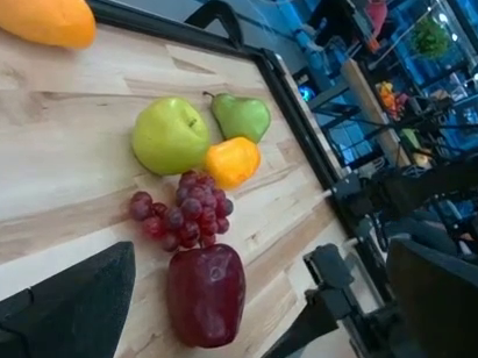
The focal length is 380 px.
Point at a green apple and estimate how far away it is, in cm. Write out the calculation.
Pixel: (170, 130)
Edges: (134, 152), (204, 121)
Apparent size = sqrt((204 - 134)**2 + (152 - 121)**2) = 77 px
Real size ~ 7.7 cm
Depth = focal length * real size / apparent size = 380 * 7.7 / 77 = 38.0 cm
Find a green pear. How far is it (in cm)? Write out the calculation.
Pixel: (242, 113)
Edges: (213, 114), (270, 121)
Apparent size = sqrt((270 - 213)**2 + (121 - 114)**2) = 57 px
Real size ~ 8.1 cm
Depth = focal length * real size / apparent size = 380 * 8.1 / 57 = 54.0 cm
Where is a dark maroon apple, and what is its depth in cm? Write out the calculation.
Pixel: (206, 285)
Edges: (206, 248), (206, 348)
Apparent size = 348 - 248 = 100 px
Real size ~ 8.0 cm
Depth = focal length * real size / apparent size = 380 * 8.0 / 100 = 30.4 cm
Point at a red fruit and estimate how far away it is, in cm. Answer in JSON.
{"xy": [151, 224], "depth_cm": 32.7}
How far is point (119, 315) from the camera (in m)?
0.094
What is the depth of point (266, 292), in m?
0.450
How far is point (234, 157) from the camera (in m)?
0.446
